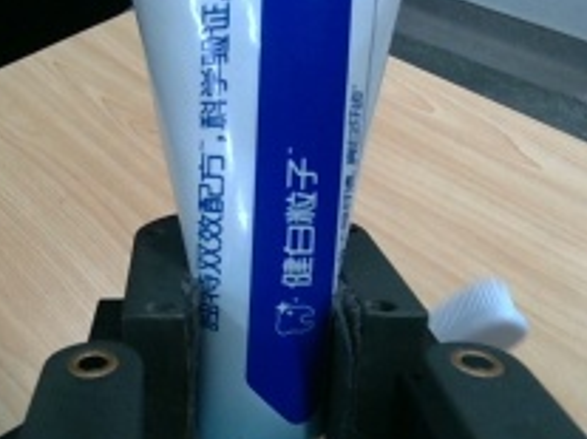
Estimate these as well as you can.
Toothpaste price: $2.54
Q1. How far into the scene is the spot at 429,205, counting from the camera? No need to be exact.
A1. 401 mm from the camera.

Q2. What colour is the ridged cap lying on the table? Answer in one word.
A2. White

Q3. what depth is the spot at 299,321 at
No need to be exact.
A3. Depth: 80 mm.

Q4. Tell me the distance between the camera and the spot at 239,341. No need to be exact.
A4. 80 mm from the camera.

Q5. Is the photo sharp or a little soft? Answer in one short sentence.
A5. The photo is a little soft and lacks fine detail.

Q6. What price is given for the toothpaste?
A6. $2.54

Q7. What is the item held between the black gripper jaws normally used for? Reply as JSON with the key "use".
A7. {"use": "cleaning teeth"}

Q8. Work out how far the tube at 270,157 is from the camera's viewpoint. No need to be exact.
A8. The depth is 74 mm.

